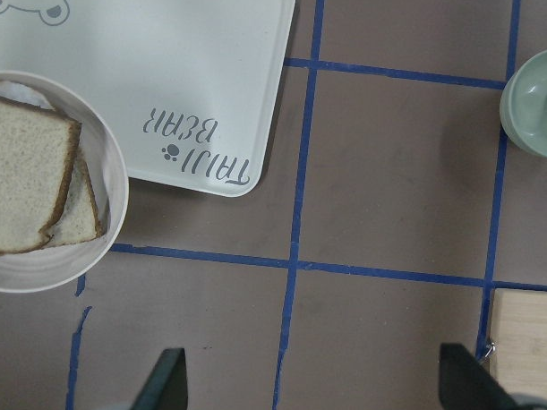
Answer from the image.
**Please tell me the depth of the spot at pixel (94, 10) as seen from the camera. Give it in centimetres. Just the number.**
48.4

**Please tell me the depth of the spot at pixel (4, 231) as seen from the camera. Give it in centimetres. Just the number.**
37.4

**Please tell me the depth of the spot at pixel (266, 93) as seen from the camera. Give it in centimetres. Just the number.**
48.8

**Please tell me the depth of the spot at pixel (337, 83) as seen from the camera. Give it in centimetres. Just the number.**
49.1

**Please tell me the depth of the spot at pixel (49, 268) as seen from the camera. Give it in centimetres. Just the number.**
41.3

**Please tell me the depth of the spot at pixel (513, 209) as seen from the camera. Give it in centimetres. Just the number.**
49.5

